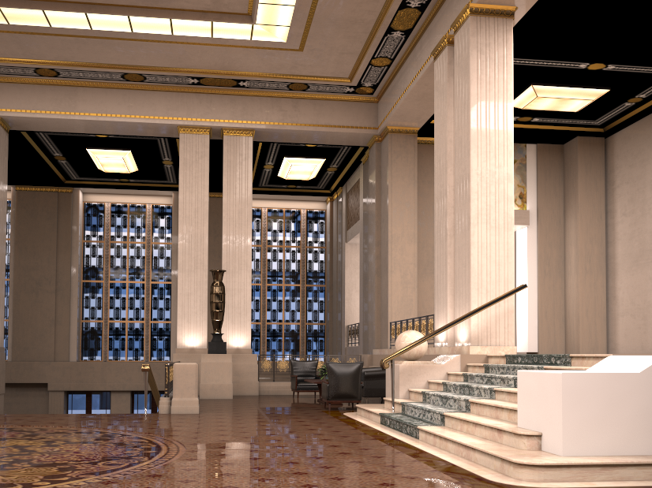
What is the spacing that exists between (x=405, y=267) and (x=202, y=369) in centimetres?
532

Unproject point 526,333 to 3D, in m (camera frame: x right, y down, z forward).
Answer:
(5.06, 2.25, 17.54)

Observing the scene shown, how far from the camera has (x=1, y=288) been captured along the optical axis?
1601cm

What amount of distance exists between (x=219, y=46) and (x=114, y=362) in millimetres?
11366

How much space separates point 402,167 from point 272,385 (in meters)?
6.01

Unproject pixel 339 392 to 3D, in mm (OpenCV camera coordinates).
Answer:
(236, 2500, 11558)

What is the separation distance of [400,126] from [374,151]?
1032 millimetres

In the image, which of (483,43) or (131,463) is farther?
(483,43)

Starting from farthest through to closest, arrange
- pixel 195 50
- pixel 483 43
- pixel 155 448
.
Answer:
pixel 195 50 → pixel 483 43 → pixel 155 448

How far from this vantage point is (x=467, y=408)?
25.8 ft

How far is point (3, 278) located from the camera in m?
16.1

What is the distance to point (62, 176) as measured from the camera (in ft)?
72.2

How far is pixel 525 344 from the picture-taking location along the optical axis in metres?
17.6

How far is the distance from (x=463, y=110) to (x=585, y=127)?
747 cm

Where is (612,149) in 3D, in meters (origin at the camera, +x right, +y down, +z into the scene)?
(6.96, -2.26, 17.57)

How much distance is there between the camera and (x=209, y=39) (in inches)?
573

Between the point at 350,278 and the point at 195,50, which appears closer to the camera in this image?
the point at 195,50

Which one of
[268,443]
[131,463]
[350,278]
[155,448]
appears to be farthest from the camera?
[350,278]

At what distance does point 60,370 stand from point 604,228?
16.3 metres

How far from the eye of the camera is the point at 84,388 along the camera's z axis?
21.5 metres

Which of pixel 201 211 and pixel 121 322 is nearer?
pixel 201 211

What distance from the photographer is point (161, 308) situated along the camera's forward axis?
23245 millimetres

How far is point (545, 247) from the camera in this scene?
17.9 m
